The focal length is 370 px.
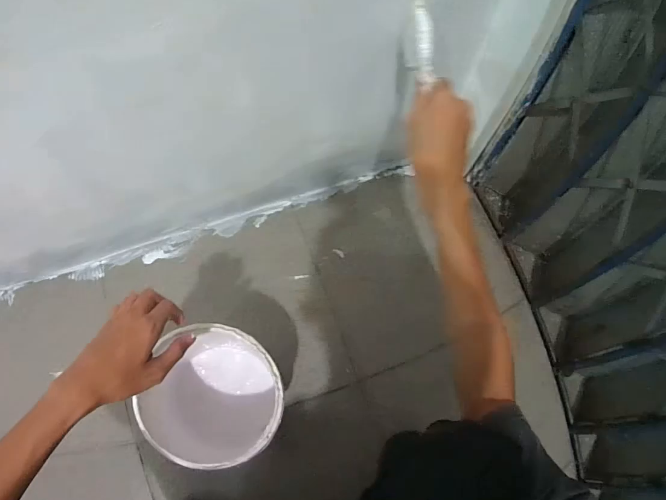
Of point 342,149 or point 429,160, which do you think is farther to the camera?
point 342,149

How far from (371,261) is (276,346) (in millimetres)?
233

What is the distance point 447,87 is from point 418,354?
45.1 cm

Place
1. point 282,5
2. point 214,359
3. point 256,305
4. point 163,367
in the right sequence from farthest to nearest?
point 256,305 → point 214,359 → point 282,5 → point 163,367

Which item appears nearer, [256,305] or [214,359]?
[214,359]

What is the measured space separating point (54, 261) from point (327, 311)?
20.60 inches

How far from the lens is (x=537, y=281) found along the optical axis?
744mm

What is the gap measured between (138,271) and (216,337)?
21.5cm

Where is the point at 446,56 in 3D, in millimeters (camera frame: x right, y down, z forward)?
(209, -313, 546)

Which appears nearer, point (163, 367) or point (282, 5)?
point (163, 367)

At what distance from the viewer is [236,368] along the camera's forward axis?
57.7 cm

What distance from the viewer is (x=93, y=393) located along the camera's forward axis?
24.2cm

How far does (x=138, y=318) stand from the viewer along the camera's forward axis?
0.976 feet

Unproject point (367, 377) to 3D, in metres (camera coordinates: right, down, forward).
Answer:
(0.067, 0.217, 0.617)

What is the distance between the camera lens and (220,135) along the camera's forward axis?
49.9 centimetres

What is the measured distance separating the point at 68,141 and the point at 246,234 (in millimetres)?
369

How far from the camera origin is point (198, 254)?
66.5 centimetres

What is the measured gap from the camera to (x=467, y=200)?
1.084 ft

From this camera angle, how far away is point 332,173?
0.728 m

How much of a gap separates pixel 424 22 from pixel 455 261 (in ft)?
0.870

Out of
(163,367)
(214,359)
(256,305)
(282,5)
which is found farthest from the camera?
(256,305)

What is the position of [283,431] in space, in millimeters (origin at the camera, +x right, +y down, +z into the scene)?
(-68, 305, 573)

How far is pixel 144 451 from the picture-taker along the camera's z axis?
20.01 inches
